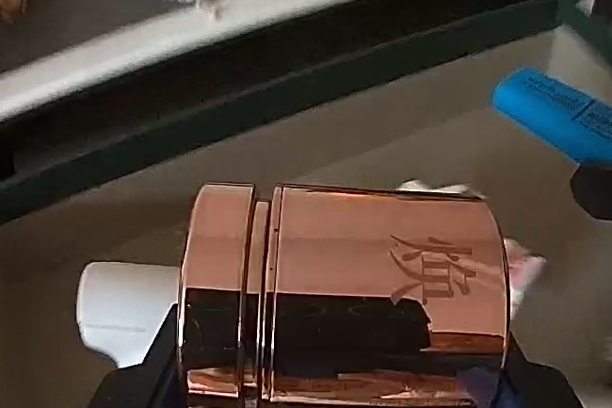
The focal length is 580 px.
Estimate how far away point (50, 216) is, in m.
0.20
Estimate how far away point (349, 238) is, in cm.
9.7
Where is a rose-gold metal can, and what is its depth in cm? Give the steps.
Position in the image: (329, 310)
Endpoints: (179, 304), (508, 313)
Span in the image = √((508 - 179)² + (313 - 304)²) = 329 px
Actual span ≈ 5.5 cm
Distance from the camera = focal length × actual span / span in the image = 580 × 5.5 / 329 = 9.7 cm
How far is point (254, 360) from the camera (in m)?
0.09
